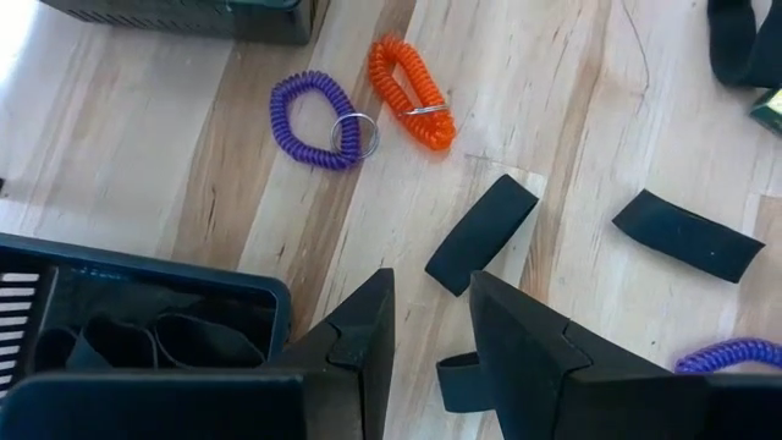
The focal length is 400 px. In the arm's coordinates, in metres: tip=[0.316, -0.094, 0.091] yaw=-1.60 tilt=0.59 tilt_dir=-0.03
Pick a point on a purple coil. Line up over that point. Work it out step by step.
Purple coil: at (315, 119)
Where the gripper would land: (415, 303)
Offset right in the image ≈ -0.049 m
Offset up in the image ≈ 0.092 m
Image right, in the arm's axes = (cos(yaw), sin(yaw)) = (cos(-1.60), sin(-1.60)) = (-0.029, -1.000)
Image up, in the arm's axes = (-sin(yaw), cos(yaw)) = (1.000, -0.029)
Move = offset right · image right + offset up · image up = -0.049 · (-0.029, -1.000) + 0.092 · (1.000, -0.029) = (0.093, 0.046) m
Goal = tip + move = (0.316, -0.094) + (0.093, 0.046) = (0.409, -0.048) m
Distance to move = √(0.093² + 0.046²) = 0.104 m
Lined up to begin with (within 0.02 m)? 0.104 ≥ 0.02, so no
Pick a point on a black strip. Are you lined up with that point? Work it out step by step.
Black strip: at (482, 235)
Where the gripper would land: (415, 303)
Offset right in the image ≈ 0.030 m
Offset up in the image ≈ 0.030 m
Image right, in the arm's axes = (cos(yaw), sin(yaw)) = (cos(-1.60), sin(-1.60)) = (-0.029, -1.000)
Image up, in the arm's axes = (-sin(yaw), cos(yaw)) = (1.000, -0.029)
Move = offset right · image right + offset up · image up = 0.030 · (-0.029, -1.000) + 0.030 · (1.000, -0.029) = (0.029, -0.031) m
Goal = tip + move = (0.316, -0.094) + (0.029, -0.031) = (0.345, -0.125) m
Distance to move = √(0.029² + (-0.031)²) = 0.042 m
Lined up (within 0.02 m)? 0.042 ≥ 0.02, so no
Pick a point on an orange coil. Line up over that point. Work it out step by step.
Orange coil: at (411, 93)
Where the gripper would land: (415, 303)
Offset right in the image ≈ -0.001 m
Offset up in the image ≈ 0.103 m
Image right, in the arm's axes = (cos(yaw), sin(yaw)) = (cos(-1.60), sin(-1.60)) = (-0.029, -1.000)
Image up, in the arm's axes = (-sin(yaw), cos(yaw)) = (1.000, -0.029)
Move = offset right · image right + offset up · image up = -0.001 · (-0.029, -1.000) + 0.103 · (1.000, -0.029) = (0.103, -0.002) m
Goal = tip + move = (0.316, -0.094) + (0.103, -0.002) = (0.419, -0.096) m
Distance to move = √(0.103² + (-0.002)²) = 0.103 m
Lined up to begin with (within 0.02 m)? 0.103 ≥ 0.02, so no
